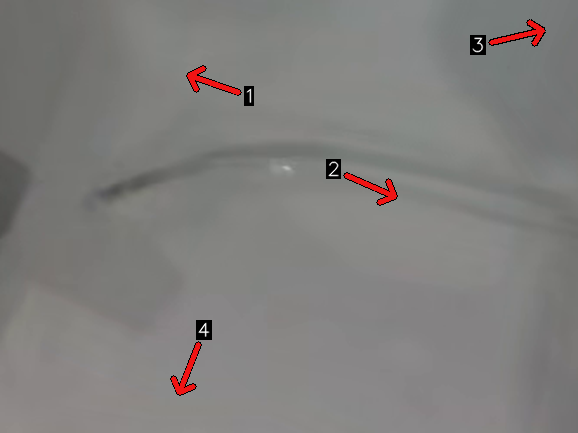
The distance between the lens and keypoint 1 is 0.287 m.
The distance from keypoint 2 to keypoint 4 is 0.073 m.
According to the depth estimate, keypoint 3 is 0.275 m from the camera.
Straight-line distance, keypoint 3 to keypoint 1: 0.096 m.
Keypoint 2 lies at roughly 0.272 m from the camera.
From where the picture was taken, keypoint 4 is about 0.272 m away.
